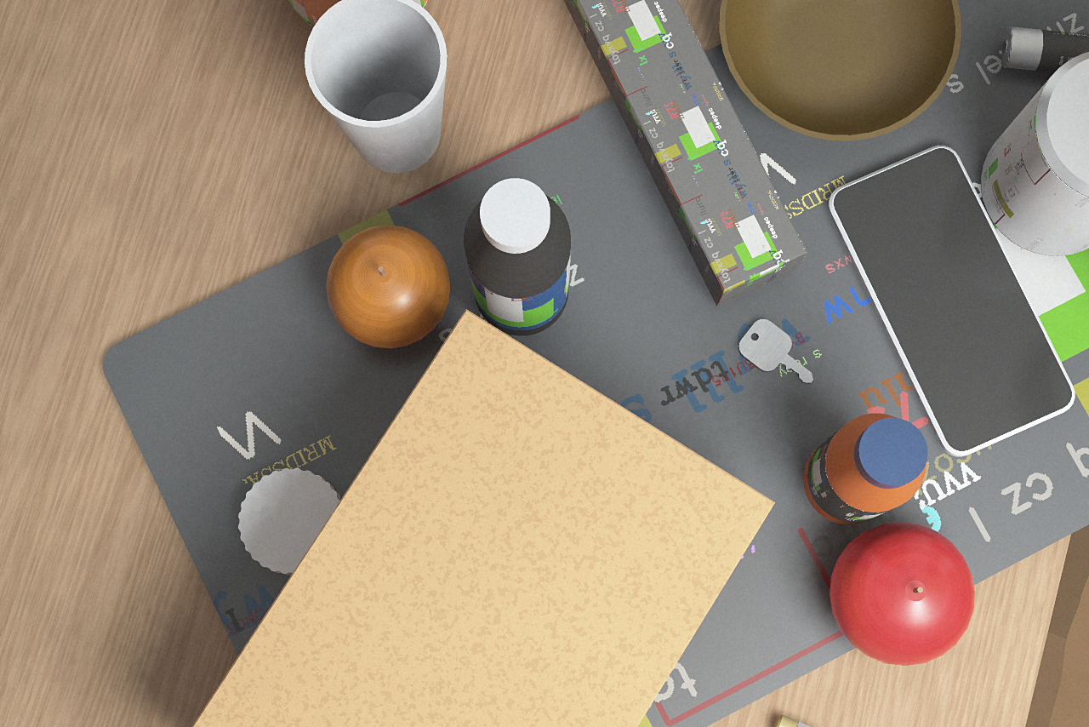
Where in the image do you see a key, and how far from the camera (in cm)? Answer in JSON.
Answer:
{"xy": [771, 350], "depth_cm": 87.0}

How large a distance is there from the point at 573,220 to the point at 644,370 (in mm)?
87

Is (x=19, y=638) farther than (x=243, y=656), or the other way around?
(x=19, y=638)

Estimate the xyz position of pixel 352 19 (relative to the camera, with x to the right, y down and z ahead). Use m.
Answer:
(-0.091, -0.163, 0.810)

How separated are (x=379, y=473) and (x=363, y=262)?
11.2cm

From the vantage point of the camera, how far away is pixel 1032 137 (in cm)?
78.9

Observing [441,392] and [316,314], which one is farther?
[316,314]

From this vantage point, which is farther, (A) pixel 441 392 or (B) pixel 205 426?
(B) pixel 205 426

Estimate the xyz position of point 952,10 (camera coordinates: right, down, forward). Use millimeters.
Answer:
(208, -180, 871)

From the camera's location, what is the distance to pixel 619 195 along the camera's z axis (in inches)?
34.97

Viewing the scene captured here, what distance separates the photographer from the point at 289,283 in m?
0.881

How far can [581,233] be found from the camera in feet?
2.903

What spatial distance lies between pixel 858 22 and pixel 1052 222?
156 mm

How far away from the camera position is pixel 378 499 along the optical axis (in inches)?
30.42

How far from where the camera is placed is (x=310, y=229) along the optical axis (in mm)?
889

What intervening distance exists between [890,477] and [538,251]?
182 millimetres

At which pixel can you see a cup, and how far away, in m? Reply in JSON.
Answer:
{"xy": [381, 78], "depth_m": 0.879}

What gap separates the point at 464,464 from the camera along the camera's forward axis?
0.775 m

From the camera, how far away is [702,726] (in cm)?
84.1
